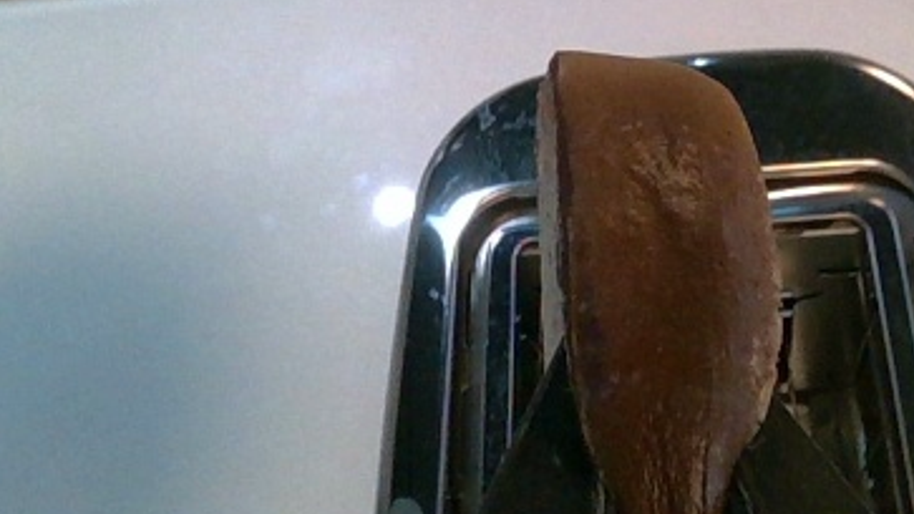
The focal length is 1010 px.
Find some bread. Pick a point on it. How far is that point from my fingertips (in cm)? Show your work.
Where the fingertips would meet: pixel (640, 343), depth: about 10.0 cm
Bread: pixel (668, 280), depth: about 8.2 cm
Ahead = object depth - fingertip depth = 8.2 - 10.0 = -1.8 cm
Right of the fingertips: about 0.1 cm
Down from the fingertips: about -0.9 cm
Distance = sqrt(ahead^2 + right^2 + down^2) = sqrt((-1.8)^2 + 0.1^2 + (-0.9)^2) = 2.0 cm
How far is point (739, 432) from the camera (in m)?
0.077
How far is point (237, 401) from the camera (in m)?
0.458
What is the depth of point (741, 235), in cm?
8.7
